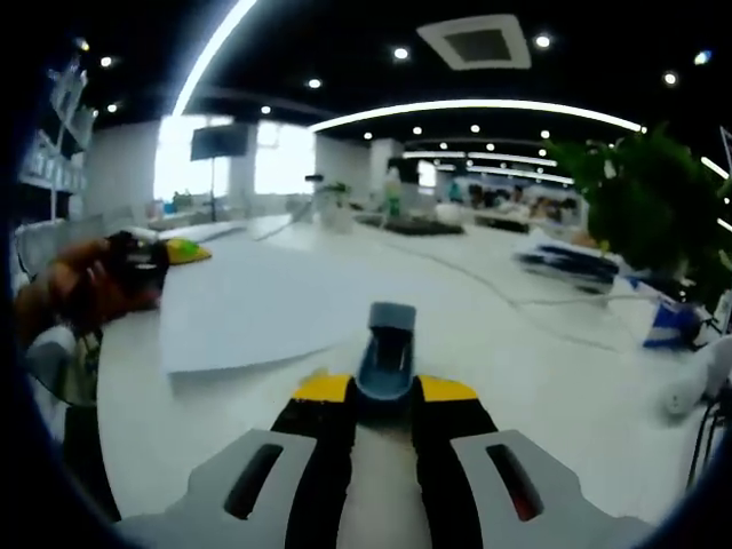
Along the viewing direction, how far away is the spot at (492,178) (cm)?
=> approximately 515.8 centimetres
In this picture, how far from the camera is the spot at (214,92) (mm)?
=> approximately 2439 millimetres
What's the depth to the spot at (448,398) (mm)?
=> approximately 79 millimetres
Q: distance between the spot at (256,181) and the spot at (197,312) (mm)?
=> approximately 4914 millimetres
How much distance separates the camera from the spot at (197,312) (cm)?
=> approximately 18.7 centimetres
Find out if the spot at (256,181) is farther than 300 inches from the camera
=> no
